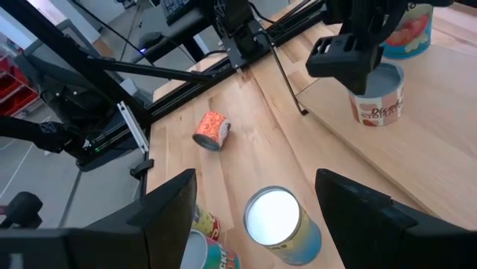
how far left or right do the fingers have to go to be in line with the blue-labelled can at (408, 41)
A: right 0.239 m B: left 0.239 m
A

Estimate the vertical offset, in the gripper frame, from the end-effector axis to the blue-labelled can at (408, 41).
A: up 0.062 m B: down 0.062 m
A

